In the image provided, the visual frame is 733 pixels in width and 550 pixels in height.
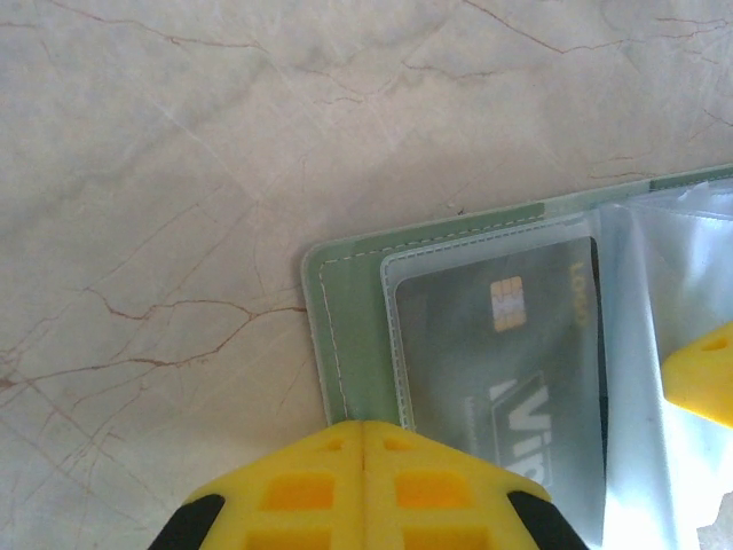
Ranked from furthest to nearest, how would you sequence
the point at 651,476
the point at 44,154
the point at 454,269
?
the point at 651,476 → the point at 454,269 → the point at 44,154

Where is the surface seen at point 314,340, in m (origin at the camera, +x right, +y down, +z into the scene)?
(-0.009, 0.013, 0.091)

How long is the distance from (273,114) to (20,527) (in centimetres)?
8.4

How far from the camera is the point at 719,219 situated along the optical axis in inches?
5.03

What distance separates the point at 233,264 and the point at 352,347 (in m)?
0.029

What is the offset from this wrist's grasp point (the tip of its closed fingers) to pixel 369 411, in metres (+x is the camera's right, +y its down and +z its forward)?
(0.001, -0.007, 0.001)

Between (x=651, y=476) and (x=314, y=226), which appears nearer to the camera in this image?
(x=314, y=226)

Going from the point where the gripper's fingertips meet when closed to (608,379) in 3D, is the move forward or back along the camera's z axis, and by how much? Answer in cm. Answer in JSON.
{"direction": "forward", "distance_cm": 2.1}

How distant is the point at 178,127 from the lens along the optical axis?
7.8 centimetres

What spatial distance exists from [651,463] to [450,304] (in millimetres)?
75

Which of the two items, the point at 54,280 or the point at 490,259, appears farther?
the point at 490,259

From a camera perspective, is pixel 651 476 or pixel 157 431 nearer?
pixel 157 431

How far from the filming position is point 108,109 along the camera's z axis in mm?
74

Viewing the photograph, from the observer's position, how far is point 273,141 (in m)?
0.085

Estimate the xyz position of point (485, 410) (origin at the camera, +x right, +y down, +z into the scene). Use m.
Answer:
(0.028, 0.030, 0.100)

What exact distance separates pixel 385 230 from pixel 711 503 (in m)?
0.130

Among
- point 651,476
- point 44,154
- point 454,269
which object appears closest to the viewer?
point 44,154

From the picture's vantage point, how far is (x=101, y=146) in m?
0.074

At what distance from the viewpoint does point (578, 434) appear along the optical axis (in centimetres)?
11.2

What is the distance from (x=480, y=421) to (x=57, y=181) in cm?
9.4

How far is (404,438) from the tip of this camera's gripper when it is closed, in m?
0.015

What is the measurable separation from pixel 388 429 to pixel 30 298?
65mm

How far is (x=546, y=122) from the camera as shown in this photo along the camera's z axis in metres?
0.110

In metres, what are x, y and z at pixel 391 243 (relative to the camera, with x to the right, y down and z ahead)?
(0.006, -0.007, 0.094)

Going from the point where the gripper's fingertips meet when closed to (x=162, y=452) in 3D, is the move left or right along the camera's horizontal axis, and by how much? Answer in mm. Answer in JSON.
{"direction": "left", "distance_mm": 37}

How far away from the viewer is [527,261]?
102 millimetres

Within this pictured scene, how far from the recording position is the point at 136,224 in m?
0.077
